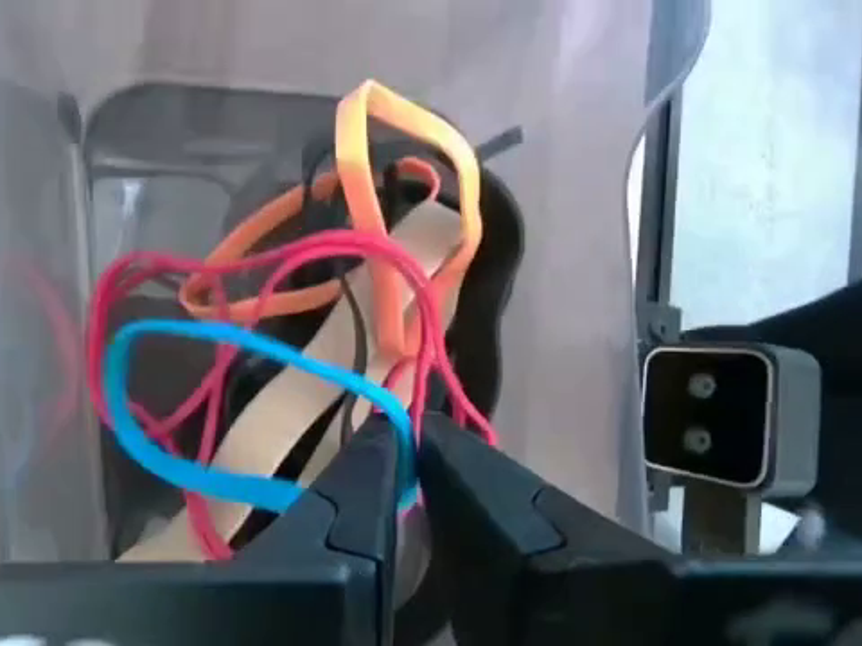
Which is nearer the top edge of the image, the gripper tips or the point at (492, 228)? The point at (492, 228).
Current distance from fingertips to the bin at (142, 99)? Approx. 11.3 cm.
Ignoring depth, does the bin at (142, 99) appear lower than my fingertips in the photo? No.
